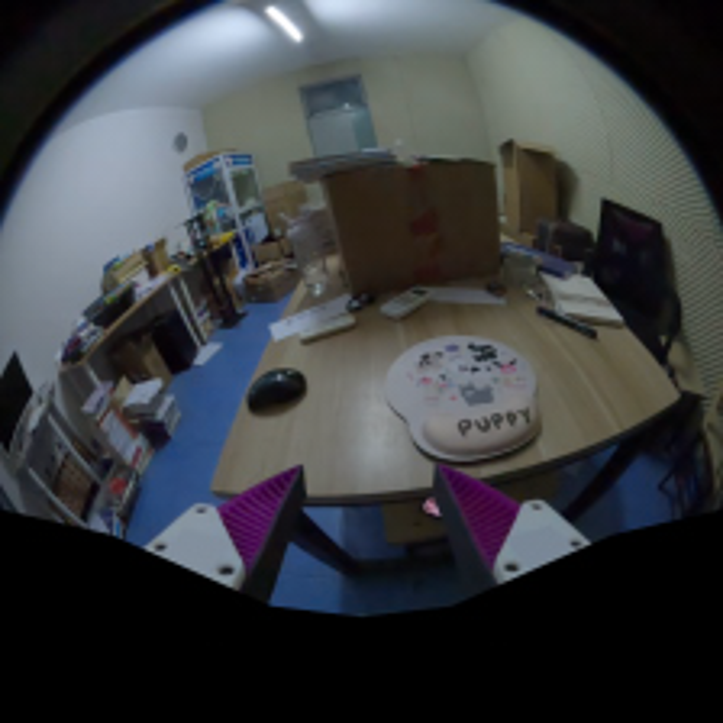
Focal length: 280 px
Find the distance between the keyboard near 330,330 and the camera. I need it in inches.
Somewhere near 22.5in.

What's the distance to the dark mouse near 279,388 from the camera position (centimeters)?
43.0cm.

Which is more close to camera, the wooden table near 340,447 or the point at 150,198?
The wooden table near 340,447, it seems.

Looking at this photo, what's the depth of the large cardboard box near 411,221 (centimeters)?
The large cardboard box near 411,221 sits about 58.6cm away.

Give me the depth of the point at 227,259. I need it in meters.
I'd say 2.831m.

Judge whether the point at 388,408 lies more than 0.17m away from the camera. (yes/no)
Yes

